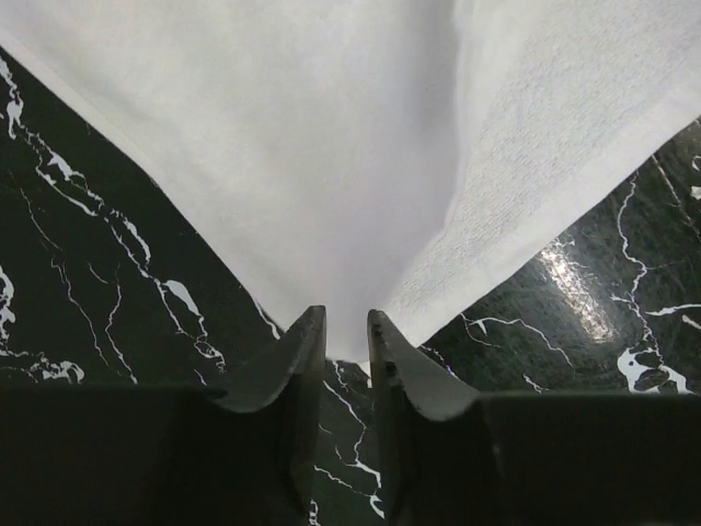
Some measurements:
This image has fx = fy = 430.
Looking at this photo, what's the depth of the point at (177, 243) (cm)? Number only.
Answer: 24.4
Estimate the distance between the camera and the point at (315, 109). (in cm) Number only.
Answer: 21.5
The point at (56, 191) vs the point at (610, 187), which is nearer the lens?
Answer: point at (610, 187)
depth check: the point at (87, 236) vs the point at (392, 41), which is farther
Answer: point at (87, 236)
need distance the point at (315, 109) to the point at (177, 243)
(in cm) Number only.
Answer: 10.9
